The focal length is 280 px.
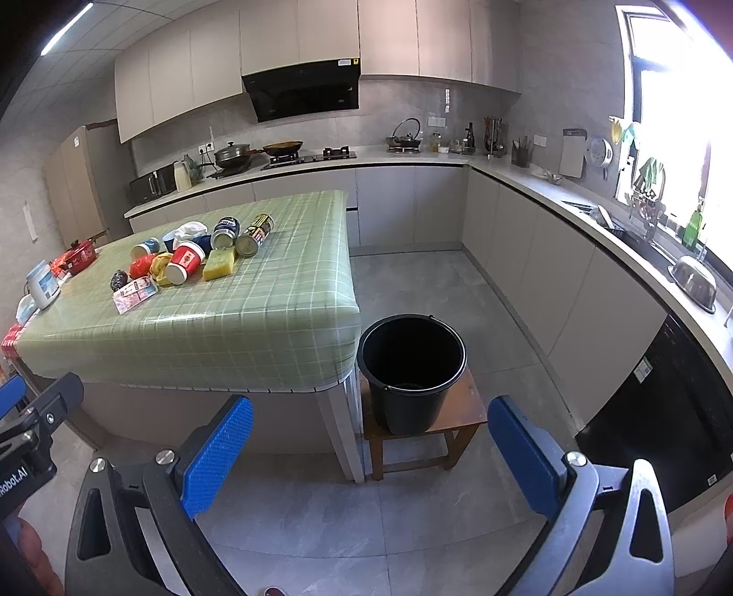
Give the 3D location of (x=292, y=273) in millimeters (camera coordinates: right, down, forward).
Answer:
(-134, -75, 477)

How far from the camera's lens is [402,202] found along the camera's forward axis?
199.1 cm

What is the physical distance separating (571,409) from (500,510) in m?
0.604

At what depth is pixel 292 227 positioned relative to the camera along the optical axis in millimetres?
655

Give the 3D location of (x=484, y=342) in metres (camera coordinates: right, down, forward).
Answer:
(0.652, 0.149, 1.479)

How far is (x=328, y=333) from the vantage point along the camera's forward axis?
1.346 ft

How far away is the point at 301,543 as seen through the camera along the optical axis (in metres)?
0.753

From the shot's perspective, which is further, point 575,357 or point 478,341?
point 478,341

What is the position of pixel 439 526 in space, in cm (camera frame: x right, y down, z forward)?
(25.8, 76.3, 78.8)

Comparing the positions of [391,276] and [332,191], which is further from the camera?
[391,276]

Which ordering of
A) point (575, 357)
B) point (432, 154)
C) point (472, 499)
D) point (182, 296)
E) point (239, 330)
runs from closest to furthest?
point (239, 330)
point (182, 296)
point (472, 499)
point (575, 357)
point (432, 154)

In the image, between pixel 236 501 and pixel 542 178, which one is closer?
pixel 236 501

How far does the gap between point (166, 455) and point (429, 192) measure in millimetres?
2183

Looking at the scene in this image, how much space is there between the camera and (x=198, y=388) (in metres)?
0.472

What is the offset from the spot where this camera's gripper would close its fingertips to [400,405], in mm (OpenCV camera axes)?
(65, 151, 435)

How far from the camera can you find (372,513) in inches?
33.61

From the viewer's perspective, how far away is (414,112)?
1.944 m

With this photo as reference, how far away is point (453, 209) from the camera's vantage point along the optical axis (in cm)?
204.4

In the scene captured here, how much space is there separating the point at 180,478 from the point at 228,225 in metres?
0.616

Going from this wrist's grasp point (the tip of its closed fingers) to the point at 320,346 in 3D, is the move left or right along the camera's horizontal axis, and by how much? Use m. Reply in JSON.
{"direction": "left", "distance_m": 0.075}

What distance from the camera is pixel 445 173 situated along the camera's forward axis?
1.851 m

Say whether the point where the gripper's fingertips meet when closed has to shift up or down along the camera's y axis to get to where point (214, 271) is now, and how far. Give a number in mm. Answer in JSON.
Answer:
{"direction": "up", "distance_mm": 122}

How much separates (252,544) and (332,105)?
279.9 cm

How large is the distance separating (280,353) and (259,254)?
0.242 meters

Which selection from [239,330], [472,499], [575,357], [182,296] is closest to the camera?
[239,330]

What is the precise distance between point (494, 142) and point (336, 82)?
1453 millimetres

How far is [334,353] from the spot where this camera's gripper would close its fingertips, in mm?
315
